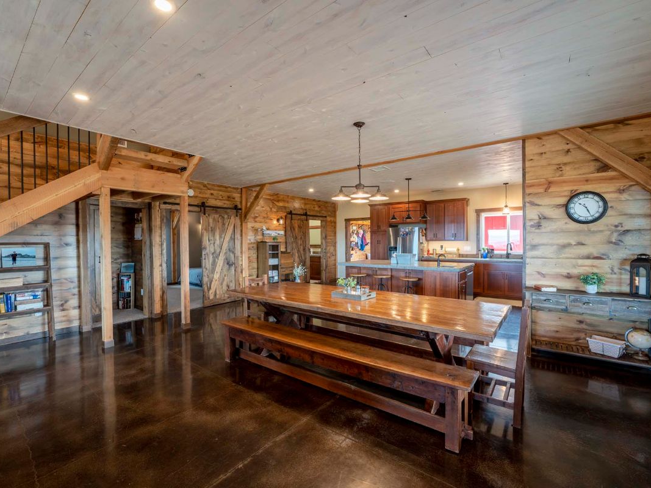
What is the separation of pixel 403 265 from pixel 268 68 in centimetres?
467

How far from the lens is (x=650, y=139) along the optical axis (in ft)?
11.0

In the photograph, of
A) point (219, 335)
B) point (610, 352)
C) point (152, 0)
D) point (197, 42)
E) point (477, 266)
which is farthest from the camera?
point (477, 266)

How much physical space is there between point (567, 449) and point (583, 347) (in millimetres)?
2148

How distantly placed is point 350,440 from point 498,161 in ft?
16.7

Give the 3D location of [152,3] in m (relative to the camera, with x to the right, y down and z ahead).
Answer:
(-0.97, -1.35, 1.70)

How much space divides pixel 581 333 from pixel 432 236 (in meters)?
5.26

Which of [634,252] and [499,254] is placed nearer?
[634,252]

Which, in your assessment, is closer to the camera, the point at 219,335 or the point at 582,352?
the point at 582,352

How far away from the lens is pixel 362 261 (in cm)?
721

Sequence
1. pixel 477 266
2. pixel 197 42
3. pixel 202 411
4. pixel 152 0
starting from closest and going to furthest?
pixel 152 0
pixel 197 42
pixel 202 411
pixel 477 266

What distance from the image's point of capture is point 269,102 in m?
2.96

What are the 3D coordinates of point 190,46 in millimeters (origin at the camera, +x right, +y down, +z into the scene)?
(-924, -1353, 2064)

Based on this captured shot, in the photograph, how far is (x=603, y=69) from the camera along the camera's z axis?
2.42 m

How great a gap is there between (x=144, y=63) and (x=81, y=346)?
3.97 meters

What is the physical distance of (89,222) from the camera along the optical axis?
207 inches

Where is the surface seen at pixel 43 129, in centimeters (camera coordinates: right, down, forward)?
(-415, -168, 441)

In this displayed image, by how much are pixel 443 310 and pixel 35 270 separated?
5.60 metres

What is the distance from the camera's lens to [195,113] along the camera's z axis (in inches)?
126

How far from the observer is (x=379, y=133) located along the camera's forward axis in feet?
12.6

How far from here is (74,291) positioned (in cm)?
485

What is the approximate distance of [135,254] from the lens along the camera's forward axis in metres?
6.34

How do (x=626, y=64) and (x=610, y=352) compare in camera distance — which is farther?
(x=610, y=352)
